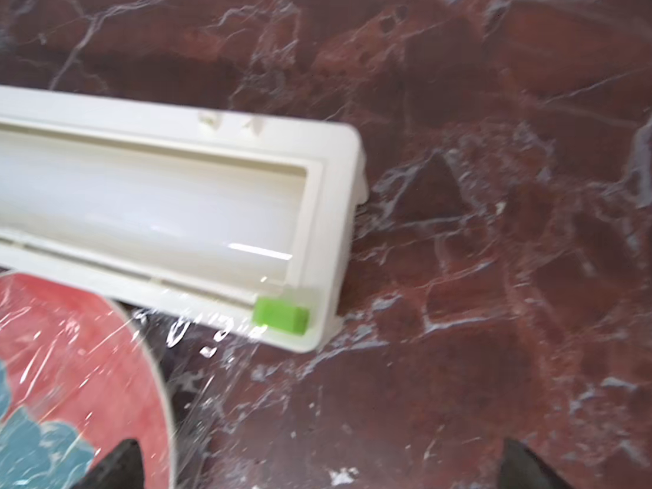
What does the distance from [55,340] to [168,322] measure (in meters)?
0.073

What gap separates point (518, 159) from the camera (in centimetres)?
23.0

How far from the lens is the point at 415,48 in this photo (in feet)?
0.831

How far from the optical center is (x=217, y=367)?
248 millimetres

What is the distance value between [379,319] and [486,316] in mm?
58

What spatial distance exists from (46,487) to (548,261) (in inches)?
12.71

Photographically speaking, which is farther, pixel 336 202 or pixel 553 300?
pixel 553 300

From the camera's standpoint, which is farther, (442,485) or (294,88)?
(294,88)

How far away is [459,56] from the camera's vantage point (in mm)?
247

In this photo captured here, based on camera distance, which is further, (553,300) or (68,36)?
(68,36)

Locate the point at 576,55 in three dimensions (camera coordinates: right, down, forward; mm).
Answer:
(147, -104, 232)

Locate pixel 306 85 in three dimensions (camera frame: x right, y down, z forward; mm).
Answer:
(-13, -100, 265)

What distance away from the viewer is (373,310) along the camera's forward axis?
0.234 meters

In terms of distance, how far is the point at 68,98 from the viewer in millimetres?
205

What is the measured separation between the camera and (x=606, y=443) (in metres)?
0.202

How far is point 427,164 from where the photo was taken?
240mm

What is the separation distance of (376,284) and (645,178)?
0.154 m

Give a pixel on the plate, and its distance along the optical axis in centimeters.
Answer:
(21,425), 25.7 centimeters
